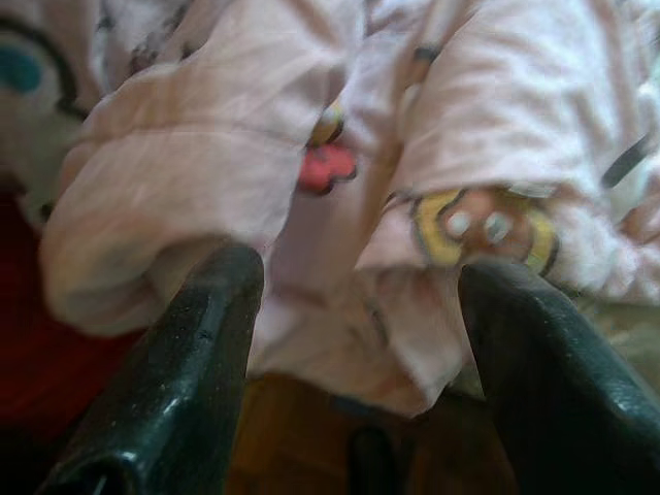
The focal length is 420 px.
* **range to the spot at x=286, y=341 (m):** 0.30
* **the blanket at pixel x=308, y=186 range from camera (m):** 0.27
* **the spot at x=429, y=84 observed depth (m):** 0.24
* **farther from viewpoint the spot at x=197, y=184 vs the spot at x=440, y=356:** spot at x=440, y=356
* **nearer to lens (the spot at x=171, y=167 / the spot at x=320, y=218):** spot at x=171, y=167
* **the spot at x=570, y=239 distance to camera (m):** 0.21
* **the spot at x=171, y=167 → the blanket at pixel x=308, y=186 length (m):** 0.11
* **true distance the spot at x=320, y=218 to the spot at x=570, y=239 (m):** 0.14
